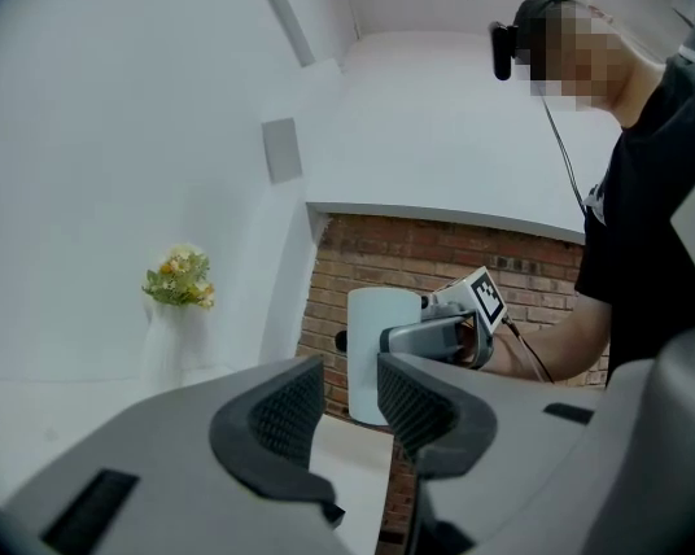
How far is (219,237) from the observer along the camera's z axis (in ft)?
1.76

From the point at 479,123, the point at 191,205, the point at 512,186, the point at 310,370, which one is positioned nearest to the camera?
the point at 310,370

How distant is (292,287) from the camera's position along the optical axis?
0.70 m

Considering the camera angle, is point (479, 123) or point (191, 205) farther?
point (479, 123)

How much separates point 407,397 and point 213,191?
65.3 cm

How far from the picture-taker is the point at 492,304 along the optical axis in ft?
0.64

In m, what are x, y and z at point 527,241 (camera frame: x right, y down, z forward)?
(0.689, -0.127, 0.581)

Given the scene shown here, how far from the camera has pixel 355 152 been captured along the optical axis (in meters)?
0.69

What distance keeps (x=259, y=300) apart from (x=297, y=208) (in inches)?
13.44

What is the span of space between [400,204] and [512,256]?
18.58 inches

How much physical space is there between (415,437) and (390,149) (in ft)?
2.68

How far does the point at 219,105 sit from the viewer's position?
39.3 cm

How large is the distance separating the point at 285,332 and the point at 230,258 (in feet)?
1.07

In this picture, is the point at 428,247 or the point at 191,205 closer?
the point at 191,205

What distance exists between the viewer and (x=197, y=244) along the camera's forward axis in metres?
0.47

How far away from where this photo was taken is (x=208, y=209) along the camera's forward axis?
0.48 meters

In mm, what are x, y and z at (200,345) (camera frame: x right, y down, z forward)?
(-451, 215, 511)

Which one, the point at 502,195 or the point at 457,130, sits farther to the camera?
the point at 457,130

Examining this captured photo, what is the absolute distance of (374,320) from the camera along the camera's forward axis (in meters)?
0.17

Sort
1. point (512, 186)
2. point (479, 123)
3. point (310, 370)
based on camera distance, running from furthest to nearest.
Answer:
point (479, 123)
point (512, 186)
point (310, 370)

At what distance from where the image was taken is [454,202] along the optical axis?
0.56 m

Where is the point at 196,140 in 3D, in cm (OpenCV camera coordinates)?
(-40.8, -35.7, 37.6)

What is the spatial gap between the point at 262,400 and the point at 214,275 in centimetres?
61.0
